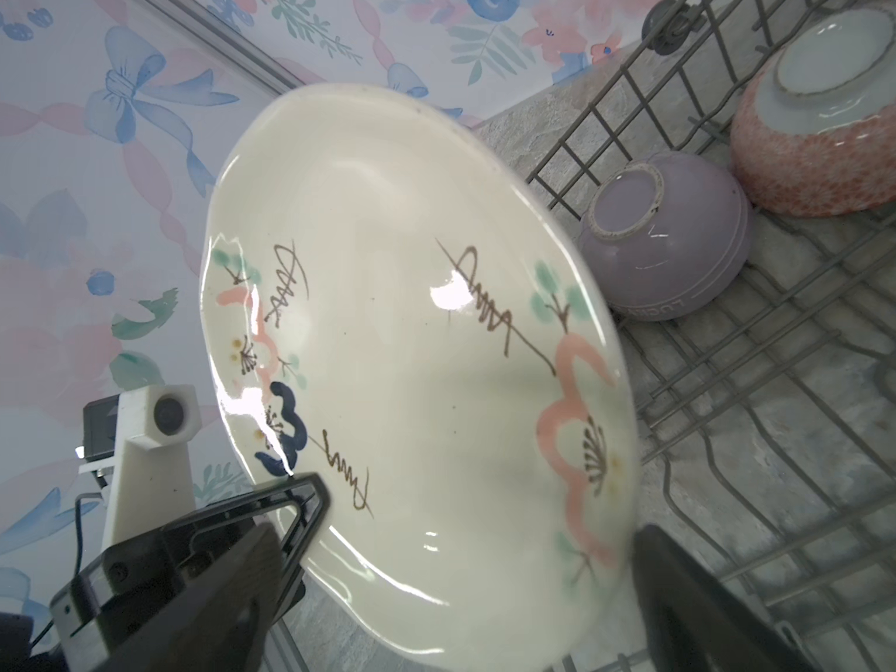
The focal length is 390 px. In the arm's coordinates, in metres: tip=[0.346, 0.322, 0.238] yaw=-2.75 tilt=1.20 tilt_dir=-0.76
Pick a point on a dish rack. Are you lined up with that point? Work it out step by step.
Dish rack: pixel (843, 405)
Where the gripper would land, going straight down: (559, 552)
Offset right in the image ≈ 0.079 m
Offset up in the image ≈ 0.067 m
Image right, in the arm's axes = (cos(yaw), sin(yaw)) = (cos(-2.75), sin(-2.75)) = (-0.924, -0.382)
Image up, in the arm's axes = (-sin(yaw), cos(yaw)) = (0.382, -0.924)
Move = offset right · image right + offset up · image up = 0.079 · (-0.924, -0.382) + 0.067 · (0.382, -0.924) = (-0.047, -0.092) m
Goal = tip + move = (0.346, 0.322) + (-0.047, -0.092) = (0.299, 0.230) m
Length of the move = √((-0.047)² + (-0.092)²) = 0.103 m
Lined up (within 0.02 m)? 0.103 ≥ 0.02, so no
